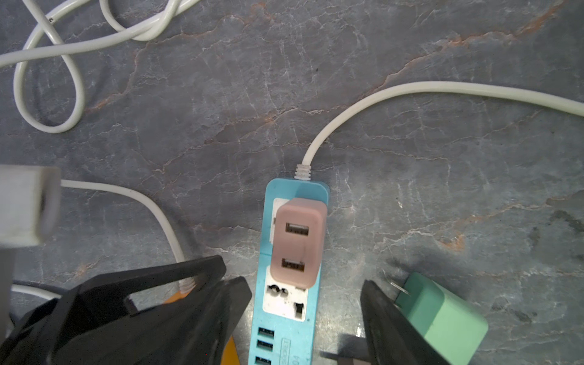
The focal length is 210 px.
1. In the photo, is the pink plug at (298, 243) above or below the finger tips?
above
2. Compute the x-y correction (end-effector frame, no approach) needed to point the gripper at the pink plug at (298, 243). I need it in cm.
0.3 centimeters to the right; 0.8 centimeters up
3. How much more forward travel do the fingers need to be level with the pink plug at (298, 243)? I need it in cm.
2.1 centimeters
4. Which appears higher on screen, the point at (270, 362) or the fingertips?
the fingertips
